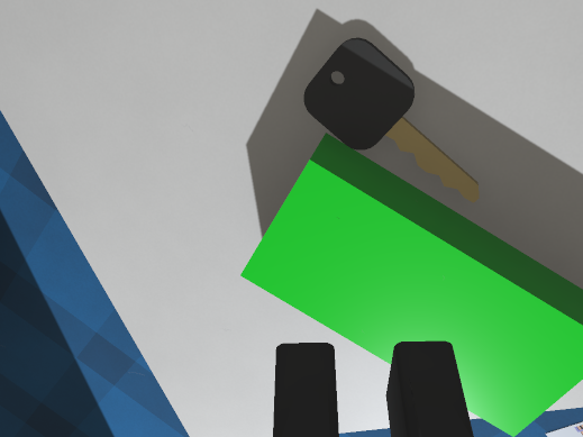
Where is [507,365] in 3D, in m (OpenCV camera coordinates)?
(0.060, 0.041, 0.154)

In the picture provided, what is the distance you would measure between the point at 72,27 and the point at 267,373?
132 millimetres

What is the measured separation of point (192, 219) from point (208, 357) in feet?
0.189

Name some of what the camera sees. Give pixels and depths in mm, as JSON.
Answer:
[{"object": "key", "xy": [377, 110], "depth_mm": 151}, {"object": "block", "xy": [428, 285], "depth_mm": 148}]

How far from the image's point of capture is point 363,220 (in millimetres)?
145

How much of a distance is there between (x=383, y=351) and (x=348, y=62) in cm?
8.1

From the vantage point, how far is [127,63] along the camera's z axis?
0.543 feet

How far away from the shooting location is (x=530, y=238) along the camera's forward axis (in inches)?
6.27

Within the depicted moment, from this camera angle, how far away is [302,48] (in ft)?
0.496

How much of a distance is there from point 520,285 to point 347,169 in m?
0.054

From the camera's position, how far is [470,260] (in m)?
0.142

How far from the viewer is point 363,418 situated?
0.672 ft

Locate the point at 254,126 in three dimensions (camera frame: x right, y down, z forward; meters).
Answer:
(-0.011, -0.027, 0.165)

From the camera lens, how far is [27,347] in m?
0.234

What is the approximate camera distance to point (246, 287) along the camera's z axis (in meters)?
0.191
